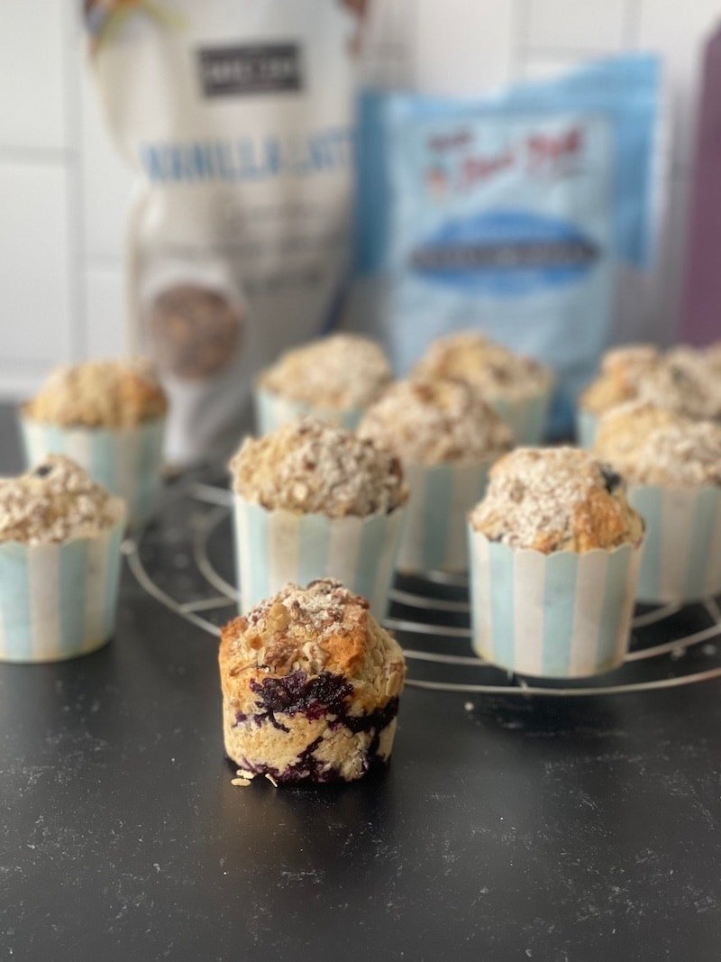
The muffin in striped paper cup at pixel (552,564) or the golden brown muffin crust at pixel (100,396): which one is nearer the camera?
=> the muffin in striped paper cup
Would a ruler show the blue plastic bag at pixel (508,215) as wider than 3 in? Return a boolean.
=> true
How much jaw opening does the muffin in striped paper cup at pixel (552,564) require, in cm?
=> 5.7 cm
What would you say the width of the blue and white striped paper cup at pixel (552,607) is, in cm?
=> 5.5 cm
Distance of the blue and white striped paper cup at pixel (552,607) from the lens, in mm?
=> 630 mm
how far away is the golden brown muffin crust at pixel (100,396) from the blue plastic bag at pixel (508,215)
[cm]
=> 26.2 cm
